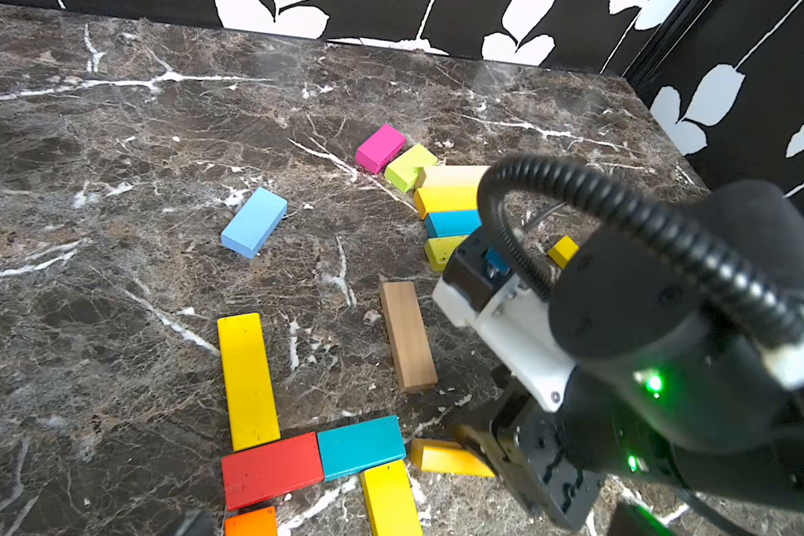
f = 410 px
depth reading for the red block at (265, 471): 261 mm
